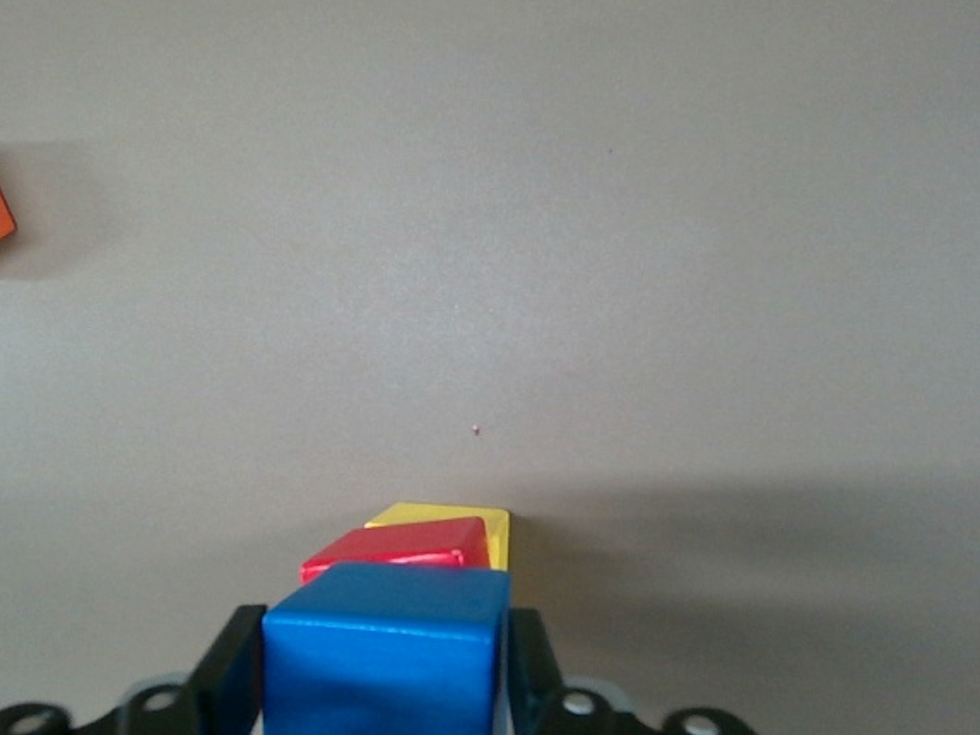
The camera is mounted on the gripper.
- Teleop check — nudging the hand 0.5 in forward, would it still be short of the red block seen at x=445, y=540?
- Yes
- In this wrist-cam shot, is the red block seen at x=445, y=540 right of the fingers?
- Yes
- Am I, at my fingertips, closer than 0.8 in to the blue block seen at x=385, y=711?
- No
